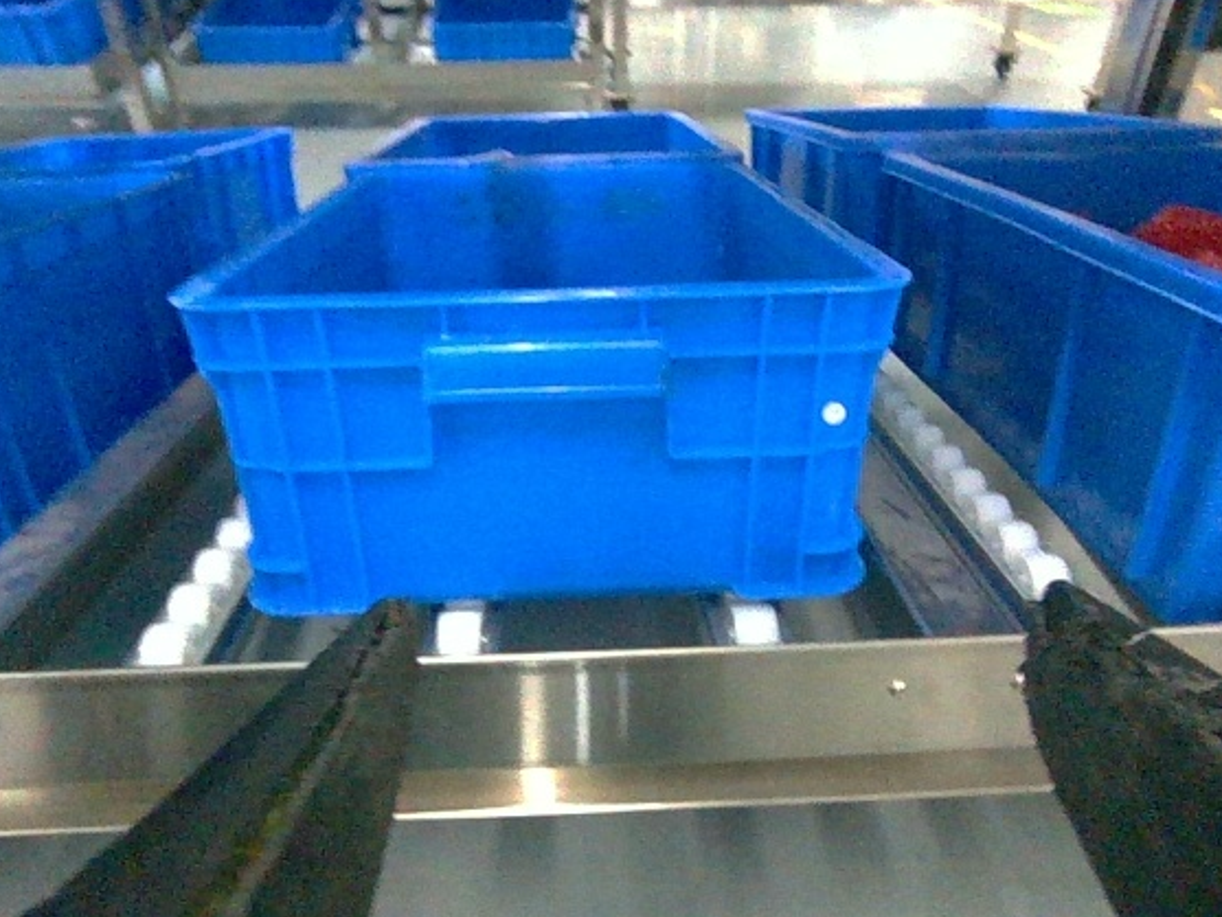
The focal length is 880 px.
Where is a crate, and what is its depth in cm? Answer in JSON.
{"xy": [521, 376], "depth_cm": 36.7}
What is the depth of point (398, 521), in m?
0.416
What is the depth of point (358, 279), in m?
0.666
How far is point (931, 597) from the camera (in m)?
0.420
